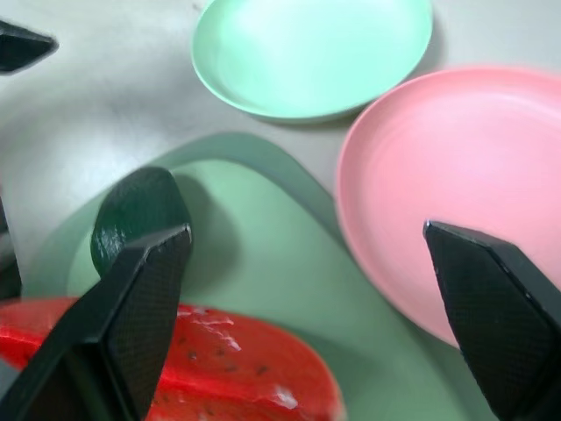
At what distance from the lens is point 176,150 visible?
266 mm

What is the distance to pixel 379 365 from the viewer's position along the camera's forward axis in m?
0.183

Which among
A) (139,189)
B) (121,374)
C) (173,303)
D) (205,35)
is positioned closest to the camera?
(121,374)

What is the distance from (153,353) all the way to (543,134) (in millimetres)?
260

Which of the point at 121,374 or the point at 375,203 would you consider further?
the point at 375,203

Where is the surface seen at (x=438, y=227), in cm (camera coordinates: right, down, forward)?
(4.4, 0.5, 9.2)

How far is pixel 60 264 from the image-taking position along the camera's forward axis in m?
0.239

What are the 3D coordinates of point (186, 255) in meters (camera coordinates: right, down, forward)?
(-0.025, 0.013, 0.096)

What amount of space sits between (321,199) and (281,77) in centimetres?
11.5

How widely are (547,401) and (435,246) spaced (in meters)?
0.041

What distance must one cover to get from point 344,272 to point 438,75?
15.6cm

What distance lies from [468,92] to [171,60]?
0.246 metres

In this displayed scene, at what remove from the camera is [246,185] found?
0.788 ft

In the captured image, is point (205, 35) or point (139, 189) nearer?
point (139, 189)

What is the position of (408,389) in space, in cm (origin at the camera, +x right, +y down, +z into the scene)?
(6.8, 9.2, 17.6)

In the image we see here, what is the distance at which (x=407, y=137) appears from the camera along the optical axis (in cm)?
23.4

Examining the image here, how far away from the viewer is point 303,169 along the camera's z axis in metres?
0.240

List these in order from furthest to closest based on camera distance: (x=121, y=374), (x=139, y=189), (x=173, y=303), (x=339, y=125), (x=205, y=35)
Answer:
(x=205, y=35), (x=339, y=125), (x=139, y=189), (x=173, y=303), (x=121, y=374)

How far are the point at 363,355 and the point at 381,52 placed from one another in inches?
8.57

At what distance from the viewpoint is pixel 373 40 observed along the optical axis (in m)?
0.274

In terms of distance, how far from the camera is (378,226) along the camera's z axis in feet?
0.683

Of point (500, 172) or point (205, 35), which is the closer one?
point (500, 172)

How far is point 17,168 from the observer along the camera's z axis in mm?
286
